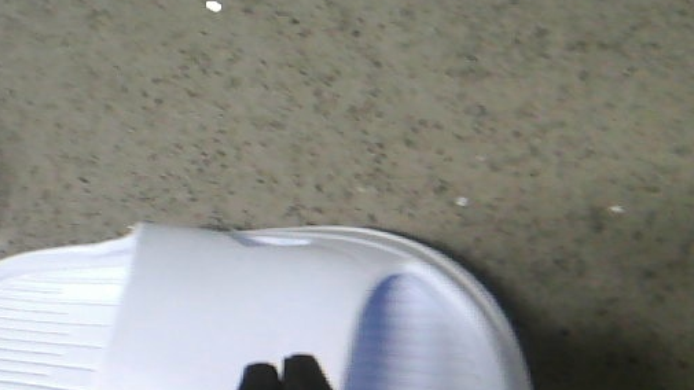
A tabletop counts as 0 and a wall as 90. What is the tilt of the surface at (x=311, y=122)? 0°
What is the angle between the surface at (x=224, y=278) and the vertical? 64°
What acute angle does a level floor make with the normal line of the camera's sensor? 60°
